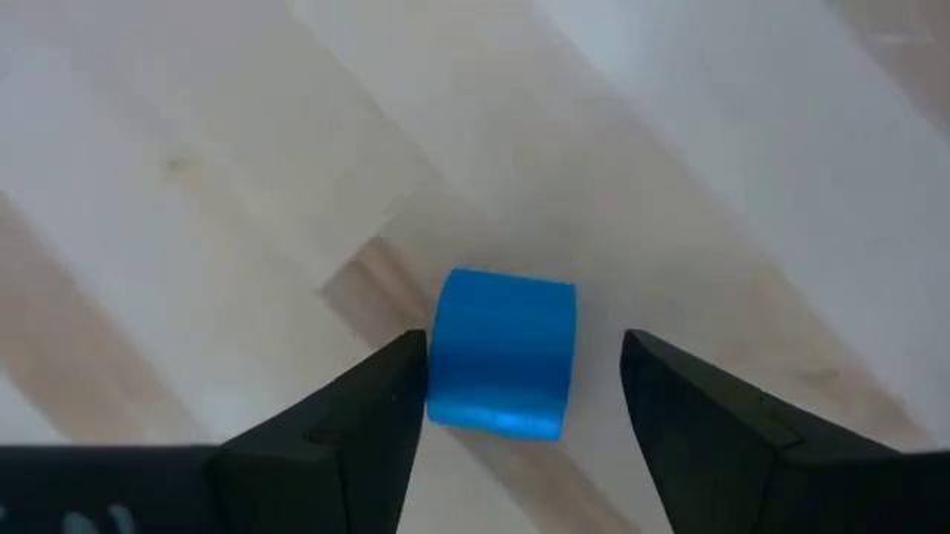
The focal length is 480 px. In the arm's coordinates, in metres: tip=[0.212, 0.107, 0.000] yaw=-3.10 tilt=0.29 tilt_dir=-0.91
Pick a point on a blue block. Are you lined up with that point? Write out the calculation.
Blue block: pixel (502, 353)
Spot straight below the gripper: (526, 352)
Offset right in the picture ≈ -0.005 m
Offset up in the picture ≈ 0.003 m
Picture right, in the arm's axes = (cos(yaw), sin(yaw)) = (cos(-3.10), sin(-3.10)) = (-0.999, -0.042)
Picture up, in the arm's axes = (-sin(yaw), cos(yaw)) = (0.042, -0.999)
Move = offset right × picture right + offset up × picture up = -0.005 × (-0.999, -0.042) + 0.003 × (0.042, -0.999) = (0.005, -0.003) m
Goal = tip + move = (0.212, 0.107) + (0.005, -0.003) = (0.217, 0.104) m
Distance to move = √(0.005² + (-0.003)²) = 0.006 m
Lined up (within 0.02 m)? 0.006 < 0.02, so yes
